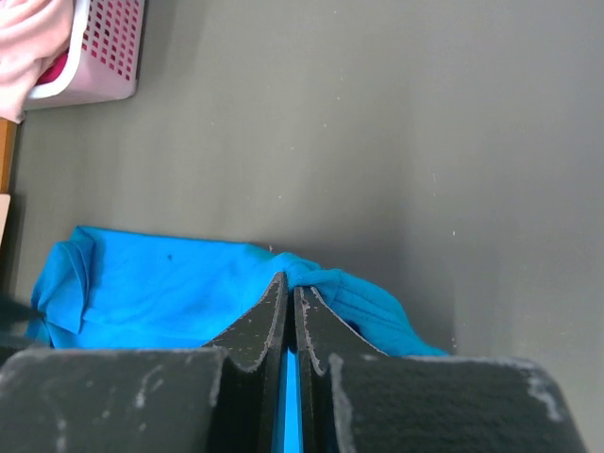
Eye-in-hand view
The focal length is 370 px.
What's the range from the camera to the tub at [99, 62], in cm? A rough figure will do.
39 centimeters from the camera.
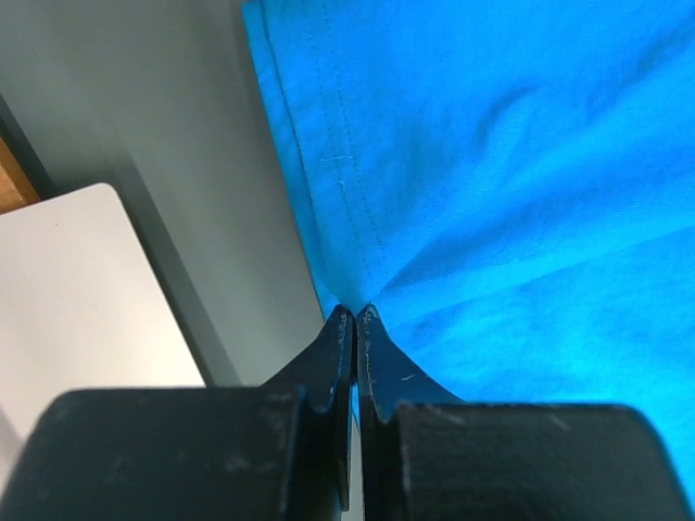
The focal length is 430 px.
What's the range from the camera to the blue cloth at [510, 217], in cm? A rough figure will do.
18 centimeters from the camera.
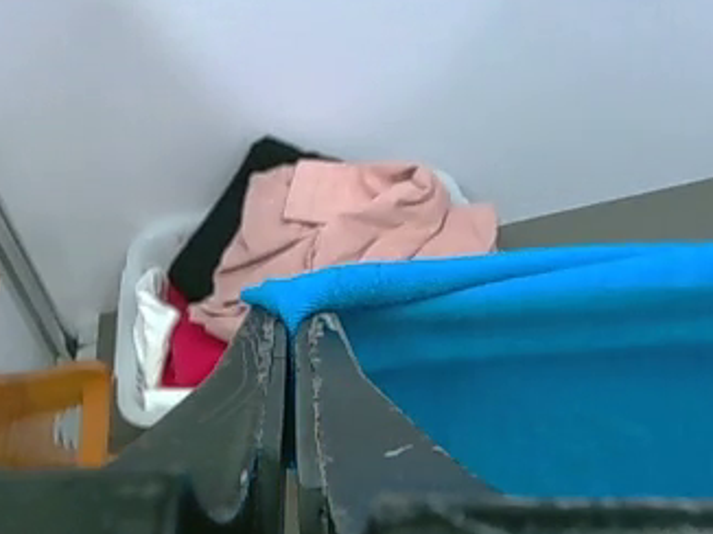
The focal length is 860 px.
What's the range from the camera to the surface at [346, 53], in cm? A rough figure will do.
81 centimeters from the camera.
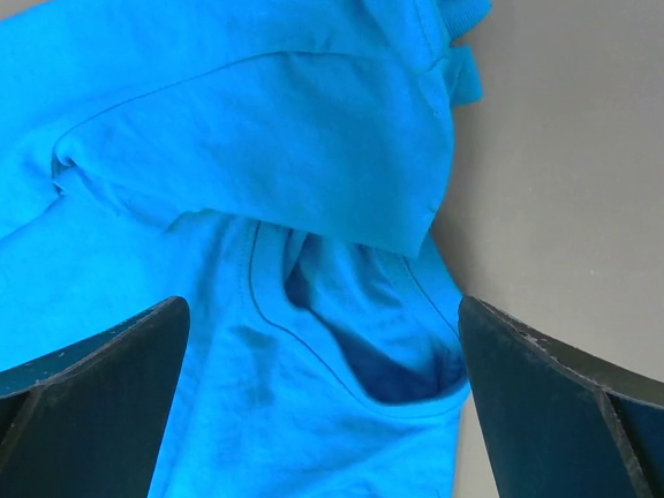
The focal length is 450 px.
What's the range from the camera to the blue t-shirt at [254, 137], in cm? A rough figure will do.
17 centimeters from the camera.
